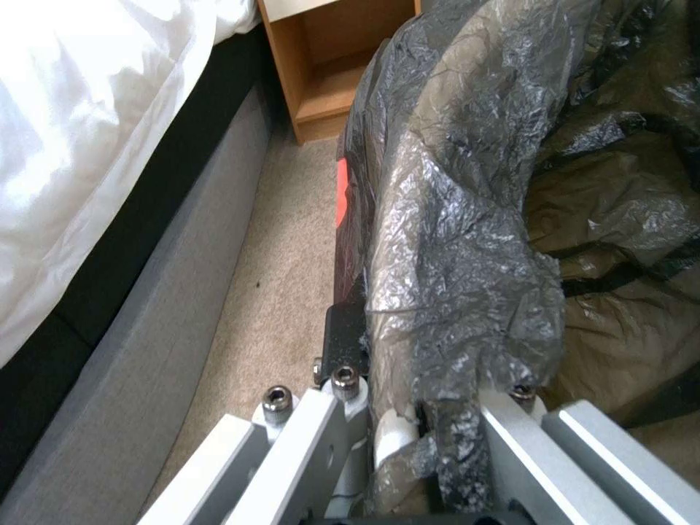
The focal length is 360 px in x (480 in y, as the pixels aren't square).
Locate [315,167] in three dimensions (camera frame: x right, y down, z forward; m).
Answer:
(-0.082, -0.190, 0.897)

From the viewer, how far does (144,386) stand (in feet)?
1.70

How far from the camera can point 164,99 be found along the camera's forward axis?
0.52 m

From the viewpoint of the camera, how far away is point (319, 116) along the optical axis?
930 millimetres

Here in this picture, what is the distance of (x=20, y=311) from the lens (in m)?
0.37

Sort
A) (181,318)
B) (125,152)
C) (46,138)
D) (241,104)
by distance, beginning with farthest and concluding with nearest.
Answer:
(241,104) > (181,318) > (125,152) > (46,138)

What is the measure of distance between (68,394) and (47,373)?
36 millimetres

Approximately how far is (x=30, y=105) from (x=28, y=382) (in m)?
0.23

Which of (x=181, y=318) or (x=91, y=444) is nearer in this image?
(x=91, y=444)

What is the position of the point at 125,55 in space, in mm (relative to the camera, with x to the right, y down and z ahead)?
(-288, -206, 452)

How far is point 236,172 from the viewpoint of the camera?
0.74m

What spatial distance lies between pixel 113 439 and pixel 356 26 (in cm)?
92.9

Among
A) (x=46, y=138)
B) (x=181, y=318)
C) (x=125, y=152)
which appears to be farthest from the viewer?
(x=181, y=318)

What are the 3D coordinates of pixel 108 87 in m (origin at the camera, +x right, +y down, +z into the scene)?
(-0.298, -0.169, 0.435)

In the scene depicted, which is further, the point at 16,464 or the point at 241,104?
the point at 241,104

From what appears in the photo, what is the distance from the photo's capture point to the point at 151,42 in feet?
1.59

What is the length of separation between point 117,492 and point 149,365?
13.1 centimetres

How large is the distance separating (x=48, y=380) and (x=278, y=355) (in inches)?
12.18

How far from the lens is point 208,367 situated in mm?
644

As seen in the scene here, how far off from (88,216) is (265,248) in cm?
37.2

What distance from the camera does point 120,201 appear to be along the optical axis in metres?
0.48

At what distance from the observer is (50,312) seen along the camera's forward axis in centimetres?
41.6
